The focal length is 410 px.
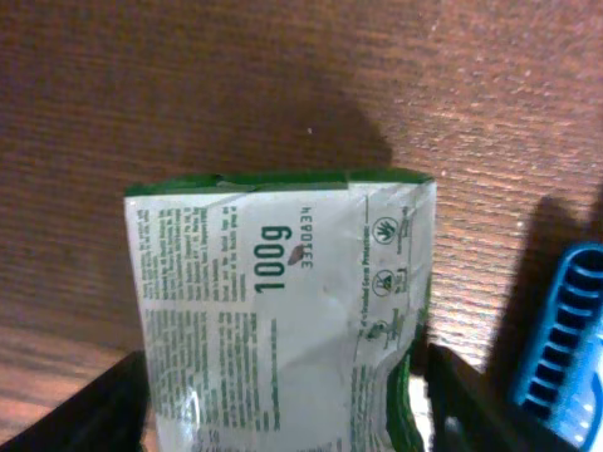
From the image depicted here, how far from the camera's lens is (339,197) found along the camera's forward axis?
67mm

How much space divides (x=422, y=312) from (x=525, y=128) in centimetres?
5.1

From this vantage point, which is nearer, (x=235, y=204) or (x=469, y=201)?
(x=235, y=204)

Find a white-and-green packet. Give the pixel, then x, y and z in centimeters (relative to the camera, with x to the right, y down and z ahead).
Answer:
[277, 289], at (-0.4, 1.0, 6.6)

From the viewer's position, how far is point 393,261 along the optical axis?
6.9 cm

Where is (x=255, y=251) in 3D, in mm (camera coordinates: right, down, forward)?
(-8, 4, 66)

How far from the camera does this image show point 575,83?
0.094m

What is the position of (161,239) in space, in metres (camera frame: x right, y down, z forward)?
(-0.024, 0.002, 0.068)

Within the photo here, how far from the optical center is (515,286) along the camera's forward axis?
10.1 centimetres

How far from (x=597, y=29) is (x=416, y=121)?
4.2cm

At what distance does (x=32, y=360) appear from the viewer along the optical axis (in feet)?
0.331

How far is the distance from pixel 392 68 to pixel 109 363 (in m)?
0.100

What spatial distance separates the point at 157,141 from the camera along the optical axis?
0.304 ft

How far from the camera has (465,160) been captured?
0.096m

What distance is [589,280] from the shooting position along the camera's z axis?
9.1cm

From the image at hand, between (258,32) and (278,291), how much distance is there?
0.193ft

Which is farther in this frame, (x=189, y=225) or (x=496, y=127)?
(x=496, y=127)
